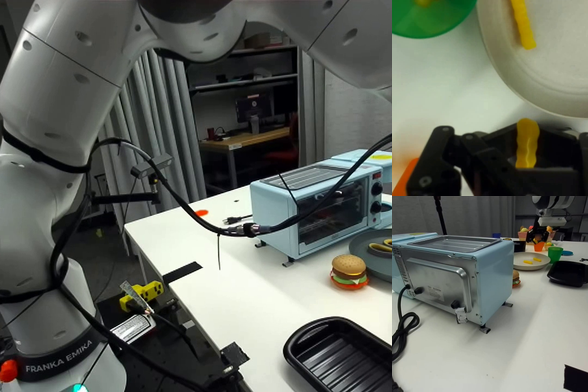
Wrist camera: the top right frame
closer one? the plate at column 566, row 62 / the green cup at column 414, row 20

green cup

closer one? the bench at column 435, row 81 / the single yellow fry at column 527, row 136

single yellow fry

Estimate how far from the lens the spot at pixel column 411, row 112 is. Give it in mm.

238

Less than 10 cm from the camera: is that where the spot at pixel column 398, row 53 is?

nope

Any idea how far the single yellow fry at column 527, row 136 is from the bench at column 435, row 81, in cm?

12.5

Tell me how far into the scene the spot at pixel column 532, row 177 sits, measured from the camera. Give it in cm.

8.0

